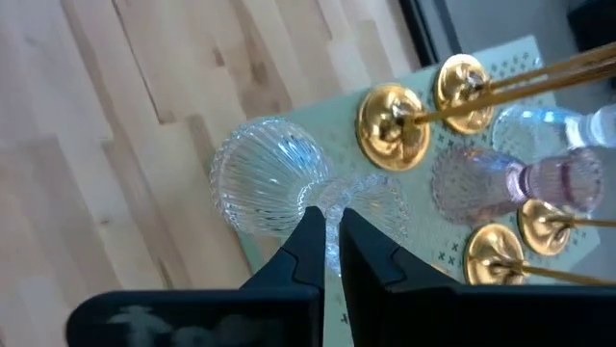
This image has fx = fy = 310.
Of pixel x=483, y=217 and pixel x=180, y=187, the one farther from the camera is pixel x=180, y=187.
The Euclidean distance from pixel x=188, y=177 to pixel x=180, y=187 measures 0.5 in.
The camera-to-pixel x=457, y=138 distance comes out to 10.7 in.
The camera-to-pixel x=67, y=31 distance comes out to 11.8 in.
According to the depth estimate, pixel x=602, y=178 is 7.2 in from the camera.
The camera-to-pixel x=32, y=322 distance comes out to 10.8 in.
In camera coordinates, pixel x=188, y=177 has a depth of 13.0 in.
